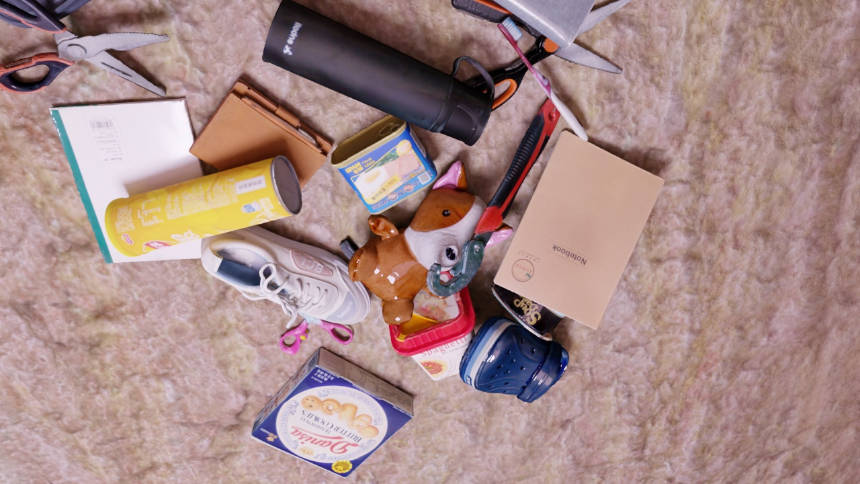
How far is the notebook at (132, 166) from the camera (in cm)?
74.4
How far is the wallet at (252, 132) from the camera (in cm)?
72.0
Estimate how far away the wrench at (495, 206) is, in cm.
71.9
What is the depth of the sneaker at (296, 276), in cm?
78.1
